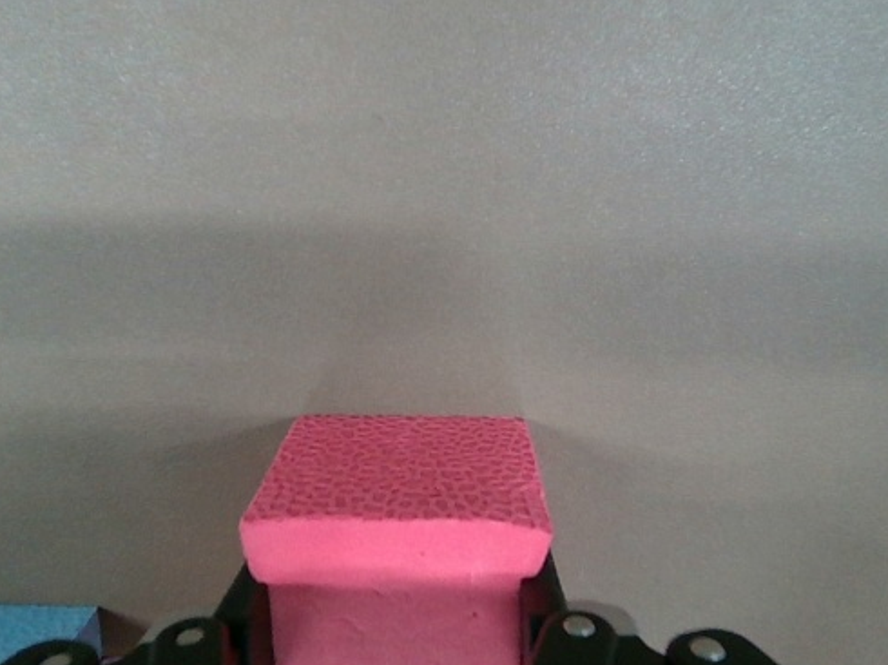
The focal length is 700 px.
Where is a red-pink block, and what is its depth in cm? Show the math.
Location: (368, 499)
Edges: (252, 501), (544, 501)
Apparent span = 544 - 252 = 292 px
Physical span ≈ 5.7 cm
Distance = focal length * physical span / apparent span = 700 * 5.7 / 292 = 13.7 cm
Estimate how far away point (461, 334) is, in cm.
18.1
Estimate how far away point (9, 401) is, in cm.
18.5
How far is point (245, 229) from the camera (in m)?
0.173
